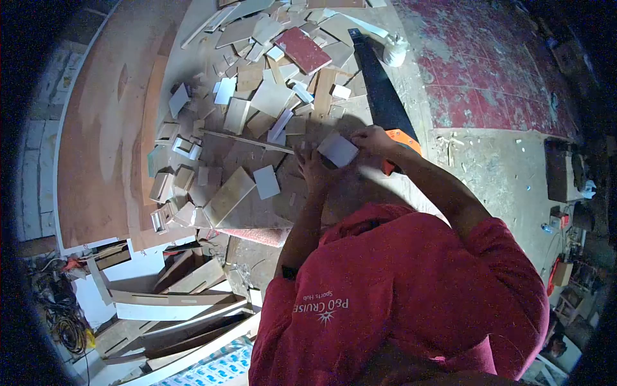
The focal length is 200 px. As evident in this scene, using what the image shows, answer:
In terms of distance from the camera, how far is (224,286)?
4.732ft

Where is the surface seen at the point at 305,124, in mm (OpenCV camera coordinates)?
(-40, -213, 537)

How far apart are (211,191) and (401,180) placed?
0.62 m

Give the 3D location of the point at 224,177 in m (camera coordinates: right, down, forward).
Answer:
(-0.317, -0.075, 0.608)

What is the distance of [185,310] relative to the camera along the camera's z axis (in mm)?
1106

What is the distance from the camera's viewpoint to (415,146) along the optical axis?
485mm

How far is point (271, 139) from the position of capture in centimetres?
55.8

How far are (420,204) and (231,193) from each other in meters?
0.59

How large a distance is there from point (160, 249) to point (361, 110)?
1571 mm

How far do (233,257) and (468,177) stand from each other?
75.39 inches

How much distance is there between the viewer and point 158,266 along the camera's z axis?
3.686 ft

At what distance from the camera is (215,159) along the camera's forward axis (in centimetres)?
60.9

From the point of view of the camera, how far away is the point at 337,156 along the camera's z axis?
0.52 metres

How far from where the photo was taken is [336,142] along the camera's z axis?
0.52 m

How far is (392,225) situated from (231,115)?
568 millimetres

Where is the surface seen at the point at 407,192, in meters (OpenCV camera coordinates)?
(0.251, -0.020, 0.526)

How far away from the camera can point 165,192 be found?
59.5 cm
